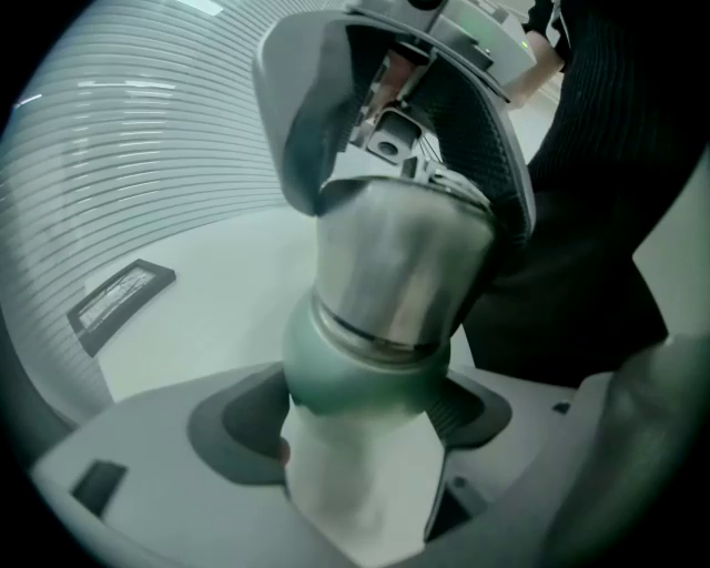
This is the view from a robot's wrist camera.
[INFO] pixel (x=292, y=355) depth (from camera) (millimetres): 82
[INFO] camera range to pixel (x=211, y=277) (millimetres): 194
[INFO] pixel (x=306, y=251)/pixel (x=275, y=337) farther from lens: pixel (x=306, y=251)
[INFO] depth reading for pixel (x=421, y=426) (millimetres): 111
